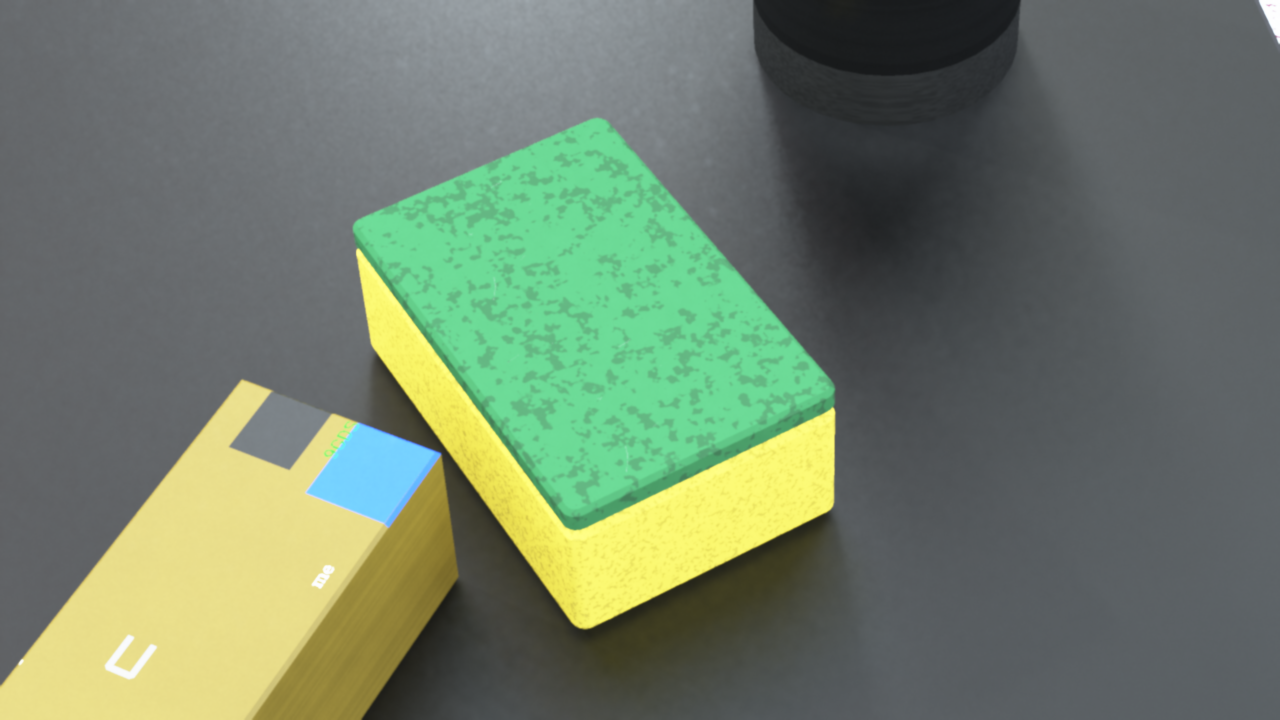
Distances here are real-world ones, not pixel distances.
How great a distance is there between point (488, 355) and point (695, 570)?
0.188ft

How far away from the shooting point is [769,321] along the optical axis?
562 mm

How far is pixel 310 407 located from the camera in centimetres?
55.0

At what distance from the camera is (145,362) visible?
612 mm

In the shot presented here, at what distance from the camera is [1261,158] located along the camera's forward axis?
0.638 m

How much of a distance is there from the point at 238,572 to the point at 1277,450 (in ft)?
0.683

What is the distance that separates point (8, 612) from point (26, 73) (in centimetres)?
15.6

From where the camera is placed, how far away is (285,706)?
51.5 centimetres

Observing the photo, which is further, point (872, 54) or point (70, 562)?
point (872, 54)

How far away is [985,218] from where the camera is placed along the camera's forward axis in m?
0.630

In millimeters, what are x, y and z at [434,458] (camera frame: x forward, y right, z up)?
(541, -38, -18)

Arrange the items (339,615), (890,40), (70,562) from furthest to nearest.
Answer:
(890,40) > (70,562) > (339,615)

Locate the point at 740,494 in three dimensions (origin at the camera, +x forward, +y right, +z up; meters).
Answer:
(0.555, 0.019, -0.025)

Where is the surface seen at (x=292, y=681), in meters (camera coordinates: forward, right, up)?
(0.514, -0.061, -0.056)

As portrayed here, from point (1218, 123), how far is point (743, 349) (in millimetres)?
148

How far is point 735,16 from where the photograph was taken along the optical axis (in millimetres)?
677

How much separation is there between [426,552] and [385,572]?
0.016 m

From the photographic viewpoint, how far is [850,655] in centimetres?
55.4

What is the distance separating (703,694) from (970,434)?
0.271ft

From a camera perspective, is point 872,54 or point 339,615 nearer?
point 339,615

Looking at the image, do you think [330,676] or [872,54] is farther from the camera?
[872,54]

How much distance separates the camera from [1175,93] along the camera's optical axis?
0.653m

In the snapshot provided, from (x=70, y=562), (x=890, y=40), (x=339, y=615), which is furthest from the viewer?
(x=890, y=40)
